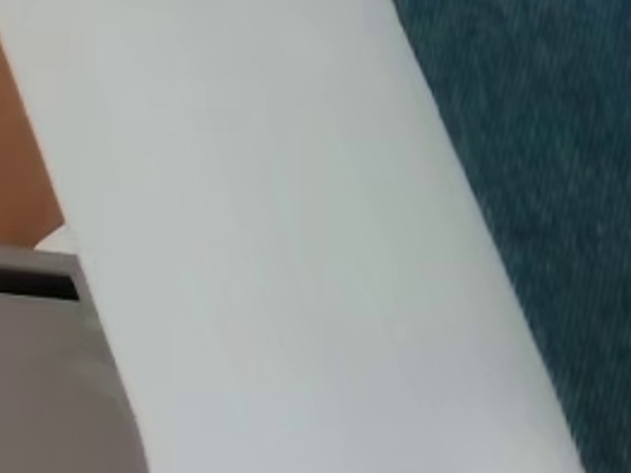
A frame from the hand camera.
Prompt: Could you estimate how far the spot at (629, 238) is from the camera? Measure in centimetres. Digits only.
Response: 21.0

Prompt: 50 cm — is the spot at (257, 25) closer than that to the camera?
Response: yes

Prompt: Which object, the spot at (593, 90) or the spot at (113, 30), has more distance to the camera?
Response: spot at (113, 30)

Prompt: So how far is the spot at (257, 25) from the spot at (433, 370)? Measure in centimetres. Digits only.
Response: 6.8

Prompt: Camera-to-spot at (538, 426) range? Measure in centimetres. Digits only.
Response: 21.4

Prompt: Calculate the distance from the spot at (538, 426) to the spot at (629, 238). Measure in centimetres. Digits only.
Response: 3.1

